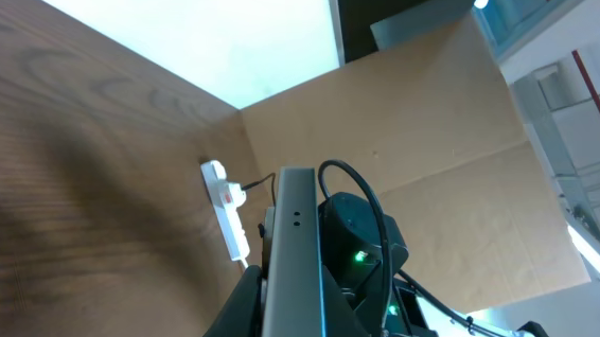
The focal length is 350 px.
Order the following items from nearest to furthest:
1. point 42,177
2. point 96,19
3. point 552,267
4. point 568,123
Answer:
point 42,177, point 96,19, point 552,267, point 568,123

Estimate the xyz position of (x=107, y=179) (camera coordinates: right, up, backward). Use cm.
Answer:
(-24.2, -1.4, -42.3)

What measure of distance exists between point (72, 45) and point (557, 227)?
3.787 ft

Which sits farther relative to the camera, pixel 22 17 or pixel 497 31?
pixel 497 31

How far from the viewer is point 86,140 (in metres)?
0.410

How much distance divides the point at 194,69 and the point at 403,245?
2.127ft

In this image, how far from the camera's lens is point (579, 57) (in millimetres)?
2640

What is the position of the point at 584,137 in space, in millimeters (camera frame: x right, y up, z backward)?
(2170, 240, -2677)

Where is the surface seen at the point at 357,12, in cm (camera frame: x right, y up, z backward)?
(15.7, 42.7, -93.5)

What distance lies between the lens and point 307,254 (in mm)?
83

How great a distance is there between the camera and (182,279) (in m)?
0.508

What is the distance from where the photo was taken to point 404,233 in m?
1.019

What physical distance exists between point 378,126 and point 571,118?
2502mm

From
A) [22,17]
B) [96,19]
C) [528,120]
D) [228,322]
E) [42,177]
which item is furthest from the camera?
[528,120]

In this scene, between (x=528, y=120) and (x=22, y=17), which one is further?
(x=528, y=120)

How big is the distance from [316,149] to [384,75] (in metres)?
0.302

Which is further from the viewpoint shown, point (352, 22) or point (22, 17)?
point (352, 22)

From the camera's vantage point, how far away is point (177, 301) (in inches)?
18.72

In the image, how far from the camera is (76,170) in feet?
1.248

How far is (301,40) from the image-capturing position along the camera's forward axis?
2.652ft

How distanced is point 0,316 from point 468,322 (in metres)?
0.407

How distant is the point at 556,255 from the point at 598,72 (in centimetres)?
256.8

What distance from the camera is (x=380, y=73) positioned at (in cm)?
104.1
